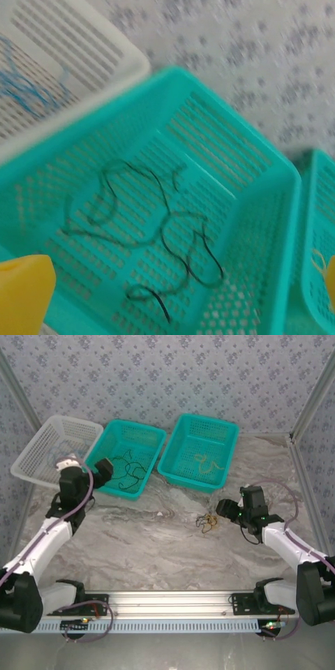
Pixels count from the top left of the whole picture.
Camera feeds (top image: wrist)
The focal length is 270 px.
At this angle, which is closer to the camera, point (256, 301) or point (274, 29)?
point (256, 301)

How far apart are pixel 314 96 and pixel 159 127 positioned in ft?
0.858

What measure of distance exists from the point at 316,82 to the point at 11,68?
0.450 metres

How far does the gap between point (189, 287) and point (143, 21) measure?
37.5 centimetres

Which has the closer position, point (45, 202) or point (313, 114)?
point (45, 202)

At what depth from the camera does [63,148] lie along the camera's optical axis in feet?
0.782

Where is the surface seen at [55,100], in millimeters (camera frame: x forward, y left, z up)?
(388, 154, 92)

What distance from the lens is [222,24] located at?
1.277 ft

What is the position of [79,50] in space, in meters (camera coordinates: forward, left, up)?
(0.398, 0.126, 0.167)

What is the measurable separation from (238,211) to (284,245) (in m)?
0.141

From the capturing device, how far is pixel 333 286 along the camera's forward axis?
0.086m

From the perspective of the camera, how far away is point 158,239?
34.6 centimetres

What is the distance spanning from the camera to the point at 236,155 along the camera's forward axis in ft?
1.423

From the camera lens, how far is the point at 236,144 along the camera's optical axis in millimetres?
427

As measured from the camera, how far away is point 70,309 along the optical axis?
169 mm

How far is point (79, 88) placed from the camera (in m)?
0.415

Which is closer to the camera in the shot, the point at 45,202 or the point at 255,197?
the point at 45,202
